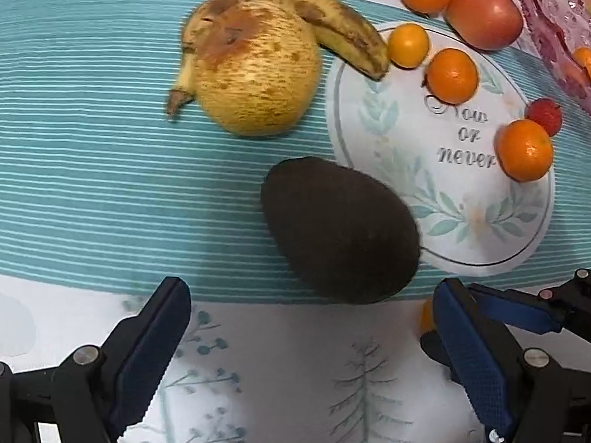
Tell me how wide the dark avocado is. ~5.3 centimetres
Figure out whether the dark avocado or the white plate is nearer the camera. the dark avocado
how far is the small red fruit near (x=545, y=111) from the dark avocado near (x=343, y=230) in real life ~22.6 centimetres
